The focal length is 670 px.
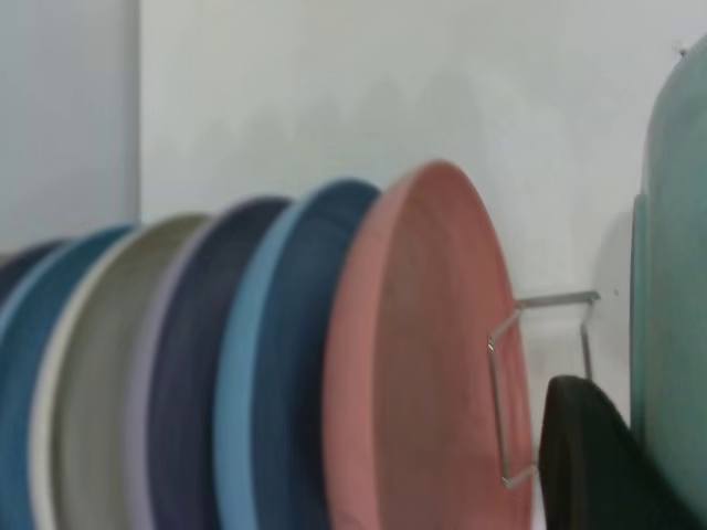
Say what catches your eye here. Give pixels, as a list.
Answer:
- green plate [674,309]
- salmon-pink plate [425,353]

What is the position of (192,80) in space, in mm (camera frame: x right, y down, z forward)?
(-113, -130, 459)

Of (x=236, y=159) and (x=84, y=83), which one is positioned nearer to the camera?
(x=236, y=159)

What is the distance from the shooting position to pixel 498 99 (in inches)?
15.19

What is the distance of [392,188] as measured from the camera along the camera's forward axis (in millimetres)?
221

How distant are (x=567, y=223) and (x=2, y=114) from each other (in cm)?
41.6

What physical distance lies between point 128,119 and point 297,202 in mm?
286

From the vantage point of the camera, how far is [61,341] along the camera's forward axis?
0.239 metres

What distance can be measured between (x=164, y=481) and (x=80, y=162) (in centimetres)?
33.8

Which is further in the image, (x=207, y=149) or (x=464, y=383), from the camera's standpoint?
(x=207, y=149)

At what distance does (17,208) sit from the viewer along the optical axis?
50.1cm

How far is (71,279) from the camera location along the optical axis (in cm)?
26.4

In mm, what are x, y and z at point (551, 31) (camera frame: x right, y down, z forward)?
(105, -134, 377)

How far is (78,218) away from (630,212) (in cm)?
36.3

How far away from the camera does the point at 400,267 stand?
0.269 metres

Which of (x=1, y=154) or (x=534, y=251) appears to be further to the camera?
(x=1, y=154)

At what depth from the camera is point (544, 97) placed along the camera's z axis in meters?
0.377

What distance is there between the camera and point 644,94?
0.358 metres
